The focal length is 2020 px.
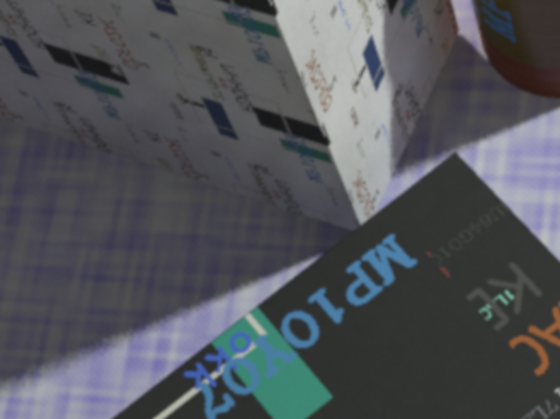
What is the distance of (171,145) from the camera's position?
1.625 ft

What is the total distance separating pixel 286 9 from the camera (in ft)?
1.341

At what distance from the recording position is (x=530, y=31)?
47.3cm

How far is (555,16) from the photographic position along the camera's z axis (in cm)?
46.5

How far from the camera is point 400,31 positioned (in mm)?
474

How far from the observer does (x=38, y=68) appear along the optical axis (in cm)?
48.8

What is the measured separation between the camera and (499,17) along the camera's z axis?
47.5 cm
